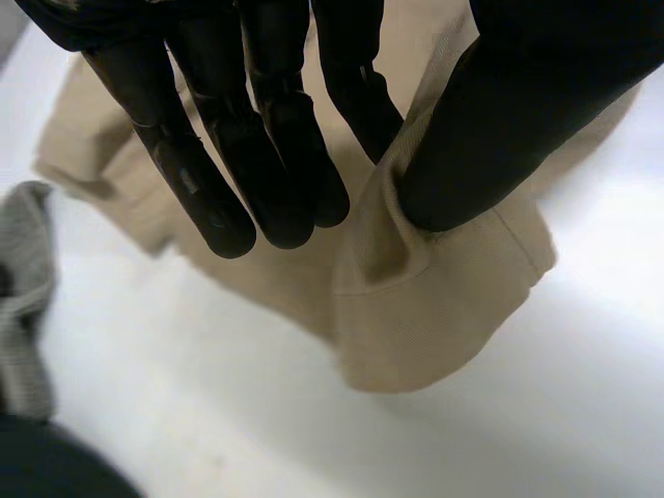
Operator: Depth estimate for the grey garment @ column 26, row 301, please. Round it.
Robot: 30 centimetres from the camera.
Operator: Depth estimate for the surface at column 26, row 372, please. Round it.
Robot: 28 centimetres from the camera.
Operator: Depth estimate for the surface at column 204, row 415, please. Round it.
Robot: 23 centimetres from the camera.
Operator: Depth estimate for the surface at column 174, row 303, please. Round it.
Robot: 26 centimetres from the camera.
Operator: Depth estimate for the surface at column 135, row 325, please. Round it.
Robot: 27 centimetres from the camera.
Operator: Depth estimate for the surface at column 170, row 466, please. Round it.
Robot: 23 centimetres from the camera.
